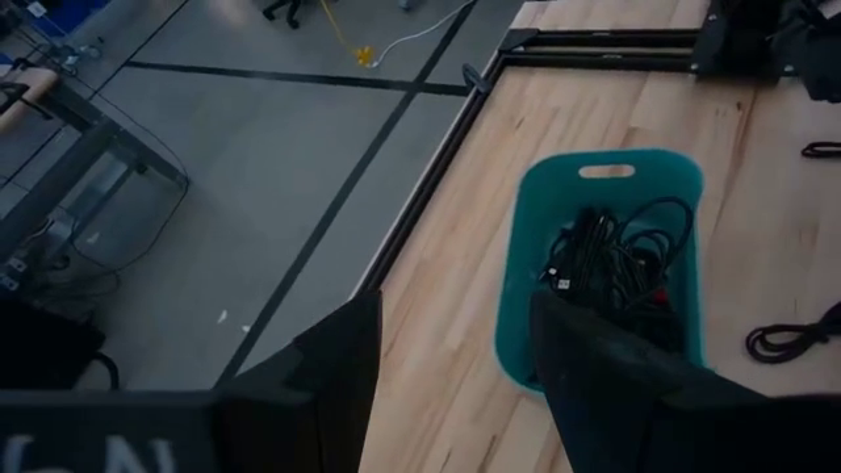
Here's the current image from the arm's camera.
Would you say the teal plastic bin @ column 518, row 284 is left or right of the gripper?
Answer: Right
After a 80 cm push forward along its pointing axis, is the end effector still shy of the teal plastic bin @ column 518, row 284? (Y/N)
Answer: N
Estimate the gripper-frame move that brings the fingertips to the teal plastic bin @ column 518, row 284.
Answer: Right: 9.8 cm / down: 16.0 cm / forward: 35.0 cm
